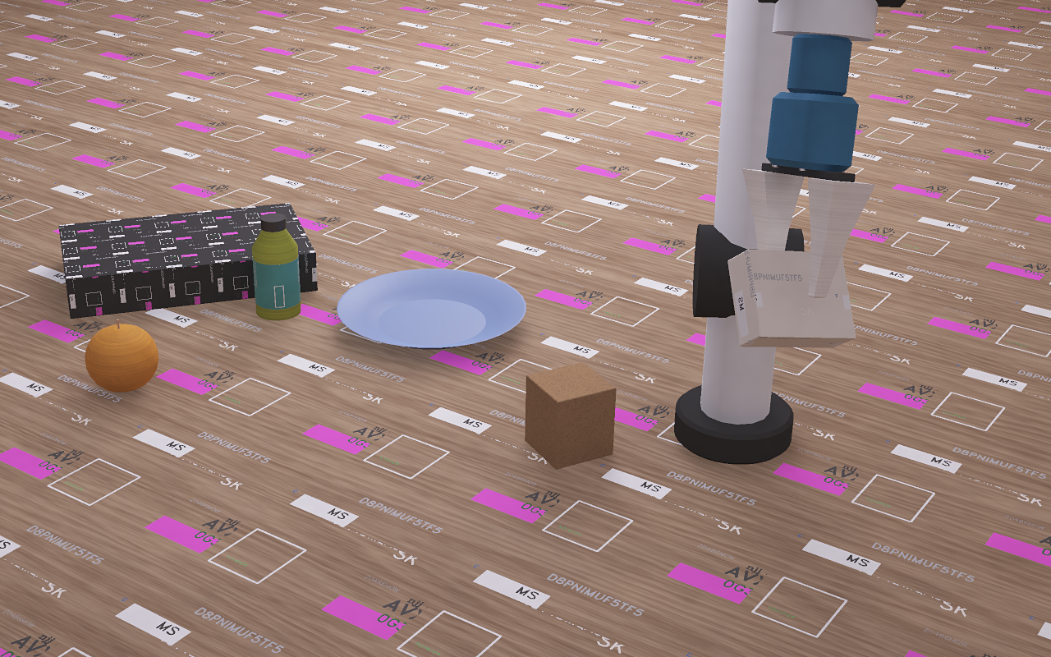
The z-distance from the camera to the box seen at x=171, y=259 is 183 centimetres.
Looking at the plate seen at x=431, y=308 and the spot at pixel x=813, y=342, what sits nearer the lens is the spot at pixel x=813, y=342.
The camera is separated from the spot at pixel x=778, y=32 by 107 centimetres.
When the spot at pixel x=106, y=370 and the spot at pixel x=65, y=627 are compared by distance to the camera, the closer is the spot at pixel x=65, y=627.
